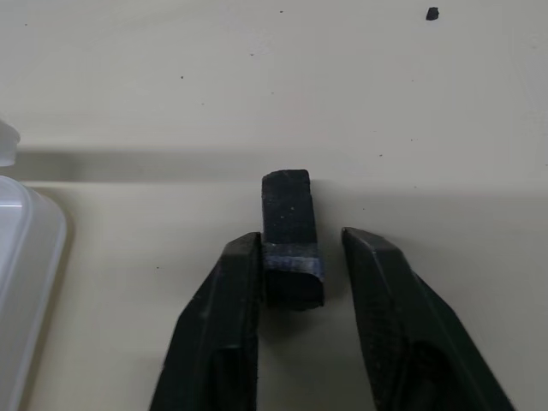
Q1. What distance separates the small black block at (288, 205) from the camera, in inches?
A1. roughly 3.7 in

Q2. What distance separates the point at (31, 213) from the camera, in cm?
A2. roughly 10.2 cm

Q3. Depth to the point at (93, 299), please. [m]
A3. roughly 0.106 m

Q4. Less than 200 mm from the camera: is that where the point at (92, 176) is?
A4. yes

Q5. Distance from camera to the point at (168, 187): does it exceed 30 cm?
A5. no

